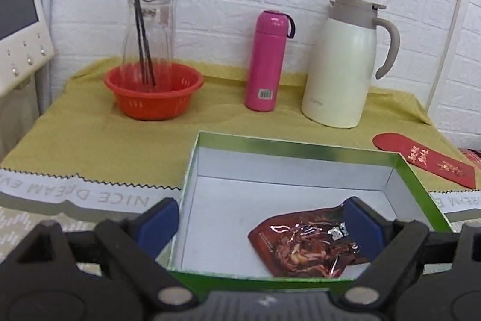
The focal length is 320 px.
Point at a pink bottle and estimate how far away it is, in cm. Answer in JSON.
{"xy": [275, 27], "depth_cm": 57.9}
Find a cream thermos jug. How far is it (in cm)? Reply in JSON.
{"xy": [344, 52], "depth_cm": 58.3}
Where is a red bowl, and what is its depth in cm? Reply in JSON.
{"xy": [149, 106], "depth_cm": 50.2}
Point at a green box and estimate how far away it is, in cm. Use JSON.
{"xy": [239, 181], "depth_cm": 41.9}
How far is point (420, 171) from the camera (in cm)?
52.8
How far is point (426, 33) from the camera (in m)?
0.705
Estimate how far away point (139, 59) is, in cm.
50.3
